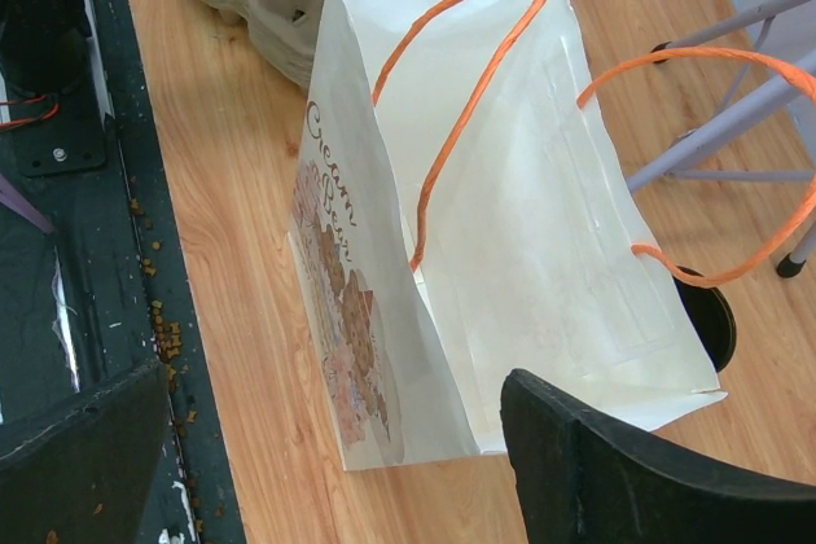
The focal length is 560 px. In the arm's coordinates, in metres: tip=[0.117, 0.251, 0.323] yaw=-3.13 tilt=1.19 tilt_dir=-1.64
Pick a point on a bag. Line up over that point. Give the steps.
Bag: at (487, 246)
Going straight down, the gripper lands at: (271, 447)
Error right in the image ≈ 0.131 m
Error up in the image ≈ 0.124 m
Image right, in the arm's axes = (cos(yaw), sin(yaw)) = (cos(-3.13), sin(-3.13)) = (-1.000, -0.012)
Image up, in the arm's axes = (-sin(yaw), cos(yaw)) = (0.012, -1.000)
Move = error right × image right + error up × image up = 0.131 × (-1.000, -0.012) + 0.124 × (0.012, -1.000) = (-0.130, -0.126) m
Target = tip + move = (0.117, 0.251) + (-0.130, -0.126) = (-0.013, 0.125) m
Length of the move = √((-0.130)² + (-0.126)²) = 0.181 m
Lined up to begin with (within 0.02 m)? 0.181 ≥ 0.02, so no
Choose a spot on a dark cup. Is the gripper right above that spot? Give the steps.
Dark cup: at (715, 324)
Going straight down, the gripper lands at: (271, 447)
Error right in the image ≈ 0.336 m
Error up in the image ≈ 0.091 m
Image right, in the arm's axes = (cos(yaw), sin(yaw)) = (cos(-3.13), sin(-3.13)) = (-1.000, -0.012)
Image up, in the arm's axes = (-sin(yaw), cos(yaw)) = (0.012, -1.000)
Move = error right × image right + error up × image up = 0.336 × (-1.000, -0.012) + 0.091 × (0.012, -1.000) = (-0.335, -0.095) m
Target = tip + move = (0.117, 0.251) + (-0.335, -0.095) = (-0.218, 0.156) m
Length of the move = √((-0.335)² + (-0.095)²) = 0.348 m
Lined up (within 0.02 m)? 0.348 ≥ 0.02, so no
